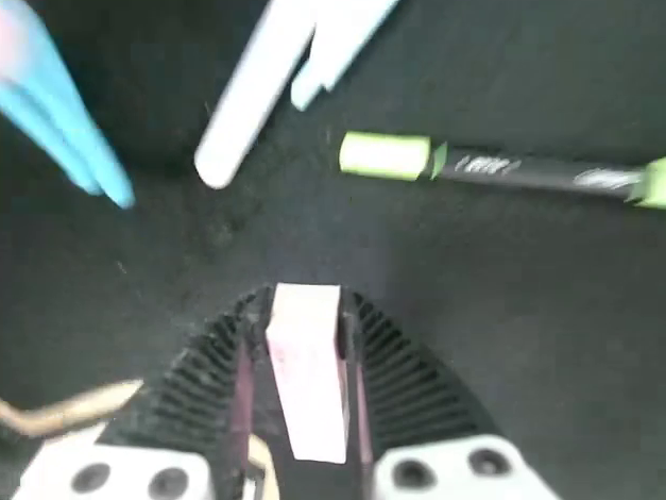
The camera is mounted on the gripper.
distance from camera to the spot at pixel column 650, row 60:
13.9 centimetres.
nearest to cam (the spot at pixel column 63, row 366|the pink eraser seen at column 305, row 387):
The pink eraser seen at column 305, row 387.
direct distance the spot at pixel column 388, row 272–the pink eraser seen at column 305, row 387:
5.8 centimetres.
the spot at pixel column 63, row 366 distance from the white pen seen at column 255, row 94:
13.7 centimetres.
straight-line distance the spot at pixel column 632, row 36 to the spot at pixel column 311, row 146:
10.0 centimetres.
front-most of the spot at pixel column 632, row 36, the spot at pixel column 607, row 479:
The spot at pixel column 632, row 36.
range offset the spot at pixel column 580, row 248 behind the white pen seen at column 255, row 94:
2.5 centimetres.
